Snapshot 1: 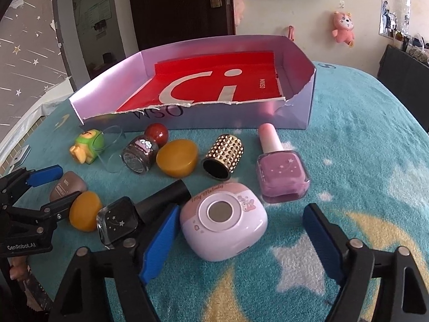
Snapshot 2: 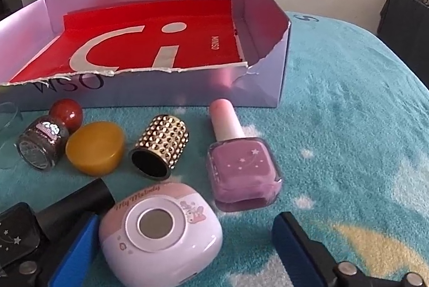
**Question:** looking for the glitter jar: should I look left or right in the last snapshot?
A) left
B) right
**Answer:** A

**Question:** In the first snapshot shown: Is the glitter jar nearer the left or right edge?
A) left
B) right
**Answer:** A

